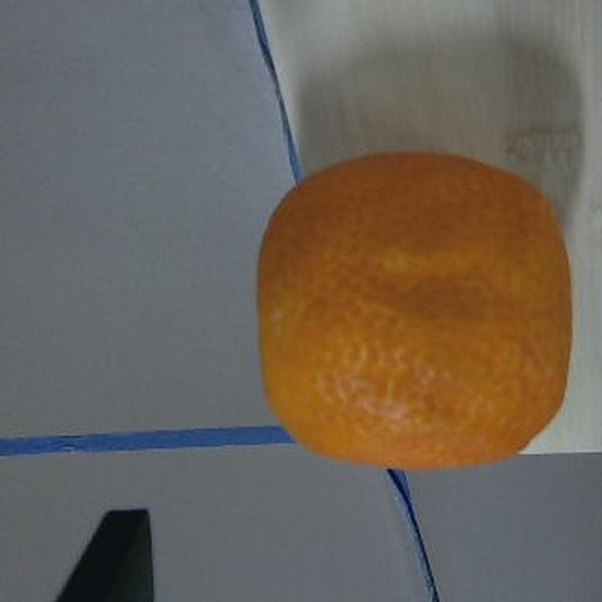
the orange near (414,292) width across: 7 cm.
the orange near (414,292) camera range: 17 cm.
